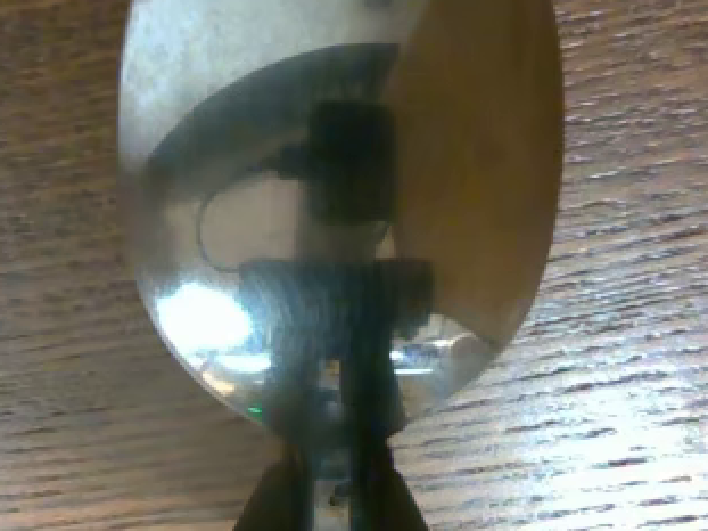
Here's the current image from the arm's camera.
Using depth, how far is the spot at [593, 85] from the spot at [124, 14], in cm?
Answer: Close to 5.1 centimetres.
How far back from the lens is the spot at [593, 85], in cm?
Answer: Estimated at 8.0 centimetres.
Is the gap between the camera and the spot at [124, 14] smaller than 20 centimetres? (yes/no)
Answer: Yes.
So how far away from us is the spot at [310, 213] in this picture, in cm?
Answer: I'd estimate 7.3 centimetres.
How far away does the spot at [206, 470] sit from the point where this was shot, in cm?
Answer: Depth: 9.7 centimetres.
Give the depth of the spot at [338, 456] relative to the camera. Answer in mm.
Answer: Somewhere near 85 millimetres.
